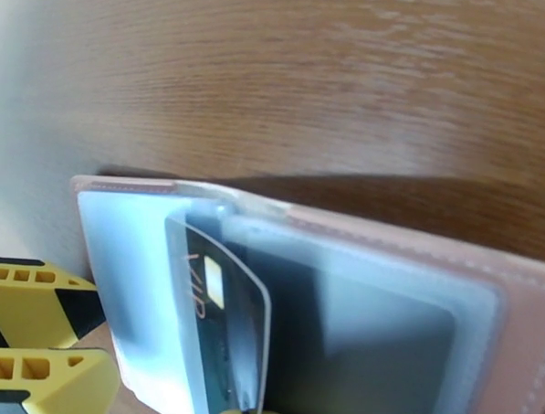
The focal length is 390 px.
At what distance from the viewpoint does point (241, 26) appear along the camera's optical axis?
0.08 metres

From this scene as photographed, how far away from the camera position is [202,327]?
104 mm

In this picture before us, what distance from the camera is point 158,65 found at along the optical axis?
9.8 cm

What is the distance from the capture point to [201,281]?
9.8cm

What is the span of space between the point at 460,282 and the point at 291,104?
0.161 ft

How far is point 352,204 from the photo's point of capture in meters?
0.08

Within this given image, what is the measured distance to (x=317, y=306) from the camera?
0.268 feet

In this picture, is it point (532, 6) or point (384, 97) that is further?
point (384, 97)

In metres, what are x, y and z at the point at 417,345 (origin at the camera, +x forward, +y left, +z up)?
(0.070, -0.029, -0.028)

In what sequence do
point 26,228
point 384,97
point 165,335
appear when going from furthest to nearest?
1. point 26,228
2. point 165,335
3. point 384,97

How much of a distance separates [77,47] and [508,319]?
0.15 m

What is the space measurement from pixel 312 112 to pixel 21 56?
16.9 centimetres

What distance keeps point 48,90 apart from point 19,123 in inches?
1.88

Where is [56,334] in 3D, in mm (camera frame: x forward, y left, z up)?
(139, 93, -54)

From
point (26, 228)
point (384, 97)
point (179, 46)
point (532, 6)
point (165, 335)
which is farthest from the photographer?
point (26, 228)

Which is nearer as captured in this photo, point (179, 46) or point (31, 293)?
point (179, 46)

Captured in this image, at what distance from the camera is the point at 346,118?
2.88 inches

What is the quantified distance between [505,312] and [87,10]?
152 millimetres

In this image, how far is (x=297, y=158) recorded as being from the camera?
0.269ft

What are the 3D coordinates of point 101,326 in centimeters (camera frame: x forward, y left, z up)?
(16.6, 8.2, -5.7)

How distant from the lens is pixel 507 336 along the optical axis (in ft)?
0.20

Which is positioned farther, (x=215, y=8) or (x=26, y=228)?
(x=26, y=228)
